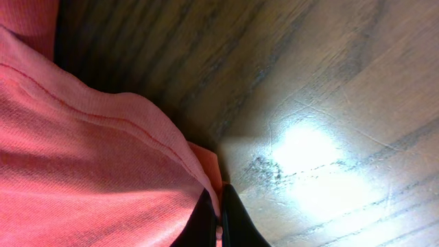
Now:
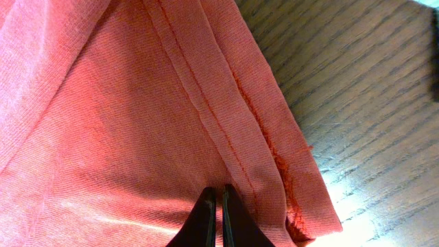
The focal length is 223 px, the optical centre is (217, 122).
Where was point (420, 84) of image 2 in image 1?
out of view
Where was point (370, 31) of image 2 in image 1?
out of view
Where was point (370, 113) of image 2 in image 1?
out of view
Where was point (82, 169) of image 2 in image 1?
out of view
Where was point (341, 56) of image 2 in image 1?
out of view
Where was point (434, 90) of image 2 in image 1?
out of view
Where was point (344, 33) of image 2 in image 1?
out of view
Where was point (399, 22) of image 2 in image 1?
out of view
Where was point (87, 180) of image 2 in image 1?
out of view
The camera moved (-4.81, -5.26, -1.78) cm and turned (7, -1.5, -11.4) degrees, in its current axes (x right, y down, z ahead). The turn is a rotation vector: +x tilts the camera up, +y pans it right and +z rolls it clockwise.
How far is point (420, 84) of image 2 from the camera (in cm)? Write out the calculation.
In image 1: out of view, so can't triangulate
Depth ≈ 7.5 cm
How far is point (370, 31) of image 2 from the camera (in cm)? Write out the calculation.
In image 1: out of view, so can't triangulate
Depth ≈ 7.3 cm
